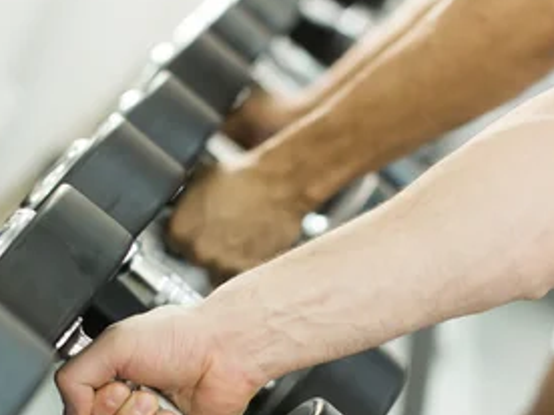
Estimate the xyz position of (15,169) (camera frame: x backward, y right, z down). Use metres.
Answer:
(-2.70, -0.62, -0.09)

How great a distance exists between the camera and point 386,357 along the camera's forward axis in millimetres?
805

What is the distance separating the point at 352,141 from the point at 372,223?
0.31m

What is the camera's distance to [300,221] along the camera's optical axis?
101 centimetres

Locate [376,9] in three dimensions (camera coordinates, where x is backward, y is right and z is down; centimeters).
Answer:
(-256, 22, -43)

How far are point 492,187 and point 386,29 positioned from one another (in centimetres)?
52

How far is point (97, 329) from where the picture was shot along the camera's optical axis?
794mm

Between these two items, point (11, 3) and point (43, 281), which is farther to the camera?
point (11, 3)

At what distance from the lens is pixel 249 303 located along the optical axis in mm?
694

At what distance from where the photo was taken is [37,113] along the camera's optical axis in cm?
271

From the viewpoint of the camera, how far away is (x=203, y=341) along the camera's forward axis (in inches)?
26.9

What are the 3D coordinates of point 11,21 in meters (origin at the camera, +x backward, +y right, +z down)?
(-2.18, -0.50, -0.35)

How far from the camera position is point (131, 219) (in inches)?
27.9

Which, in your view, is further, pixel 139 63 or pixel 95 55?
pixel 139 63

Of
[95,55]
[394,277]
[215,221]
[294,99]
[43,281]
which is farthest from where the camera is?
[95,55]

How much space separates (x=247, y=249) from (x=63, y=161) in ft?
0.81

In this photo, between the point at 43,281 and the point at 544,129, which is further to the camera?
the point at 544,129

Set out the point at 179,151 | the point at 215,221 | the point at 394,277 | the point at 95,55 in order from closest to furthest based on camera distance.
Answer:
the point at 394,277 < the point at 179,151 < the point at 215,221 < the point at 95,55

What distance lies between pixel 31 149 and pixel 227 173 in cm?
190

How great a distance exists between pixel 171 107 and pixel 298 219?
8.4 inches

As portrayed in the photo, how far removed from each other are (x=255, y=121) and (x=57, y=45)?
147 centimetres

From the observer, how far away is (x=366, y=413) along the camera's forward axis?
0.78 metres

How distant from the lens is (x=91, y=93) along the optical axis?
3144mm
